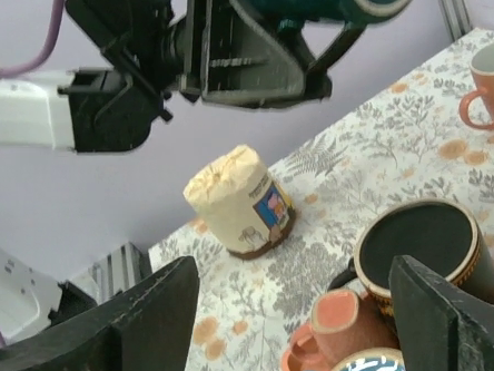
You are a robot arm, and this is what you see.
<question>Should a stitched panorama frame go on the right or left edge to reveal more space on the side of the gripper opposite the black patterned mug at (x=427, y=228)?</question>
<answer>Left.</answer>
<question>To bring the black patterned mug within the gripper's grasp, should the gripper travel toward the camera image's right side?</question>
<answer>Yes.</answer>
